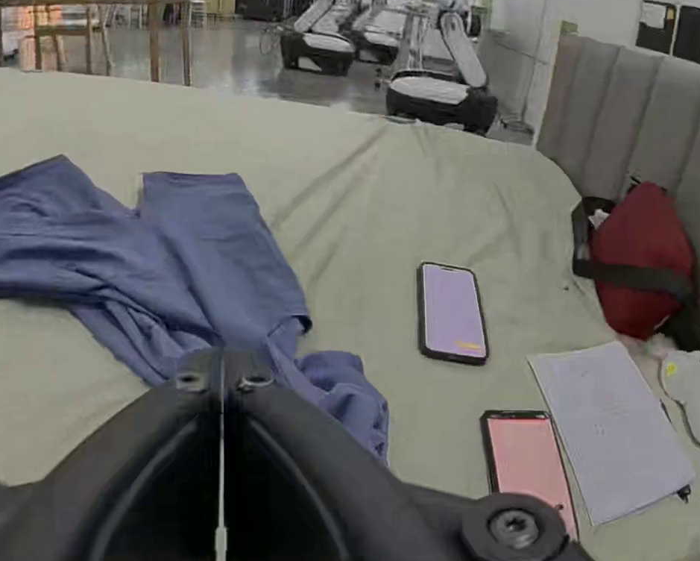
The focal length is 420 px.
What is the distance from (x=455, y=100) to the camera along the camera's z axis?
7.716ft

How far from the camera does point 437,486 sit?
1.095 feet

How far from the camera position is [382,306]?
0.499m

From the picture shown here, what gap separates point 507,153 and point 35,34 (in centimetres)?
343.5

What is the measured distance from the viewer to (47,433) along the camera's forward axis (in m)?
0.265

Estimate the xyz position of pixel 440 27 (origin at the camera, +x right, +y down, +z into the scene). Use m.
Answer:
(0.644, -1.481, 2.280)

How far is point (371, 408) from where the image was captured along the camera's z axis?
34.5 cm

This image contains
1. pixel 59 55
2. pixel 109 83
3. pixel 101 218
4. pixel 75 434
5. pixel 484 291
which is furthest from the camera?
pixel 59 55

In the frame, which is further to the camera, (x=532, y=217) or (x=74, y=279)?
(x=532, y=217)

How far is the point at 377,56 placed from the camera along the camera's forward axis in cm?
445.4

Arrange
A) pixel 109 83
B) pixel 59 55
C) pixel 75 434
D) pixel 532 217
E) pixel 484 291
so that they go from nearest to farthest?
pixel 75 434, pixel 484 291, pixel 532 217, pixel 109 83, pixel 59 55

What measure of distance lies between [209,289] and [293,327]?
9.9 centimetres

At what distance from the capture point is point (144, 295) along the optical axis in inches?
15.47

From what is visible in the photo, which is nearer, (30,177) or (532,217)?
(30,177)

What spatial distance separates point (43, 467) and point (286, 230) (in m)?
0.423

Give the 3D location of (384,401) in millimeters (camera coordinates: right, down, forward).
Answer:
(33, 105, 369)

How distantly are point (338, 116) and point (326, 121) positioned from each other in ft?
0.300

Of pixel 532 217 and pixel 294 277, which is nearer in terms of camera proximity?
pixel 294 277

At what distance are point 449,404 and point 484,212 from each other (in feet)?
1.434

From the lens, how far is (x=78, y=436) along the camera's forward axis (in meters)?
0.275

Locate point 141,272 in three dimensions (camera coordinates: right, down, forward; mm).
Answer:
(-222, -2, 419)

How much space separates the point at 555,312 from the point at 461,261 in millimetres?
153

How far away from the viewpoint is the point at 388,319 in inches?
19.04
